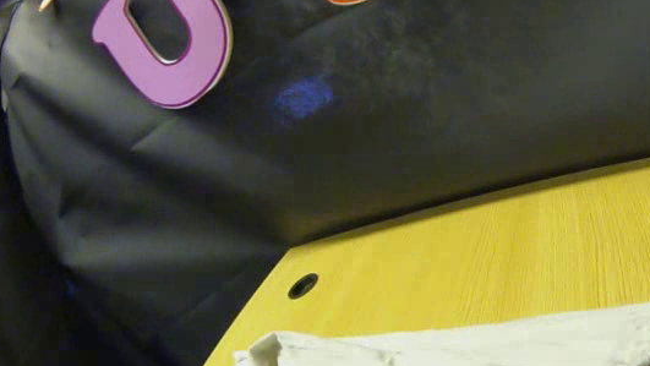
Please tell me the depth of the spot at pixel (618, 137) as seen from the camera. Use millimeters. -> About 373 mm
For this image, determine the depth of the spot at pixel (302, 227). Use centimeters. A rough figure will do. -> About 68 cm
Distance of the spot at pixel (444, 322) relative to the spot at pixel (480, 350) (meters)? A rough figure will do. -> About 0.08 m
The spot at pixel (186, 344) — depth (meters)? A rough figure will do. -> About 0.88 m
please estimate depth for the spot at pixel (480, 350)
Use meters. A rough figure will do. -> About 0.25 m
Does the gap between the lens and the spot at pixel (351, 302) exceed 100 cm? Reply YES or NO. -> NO
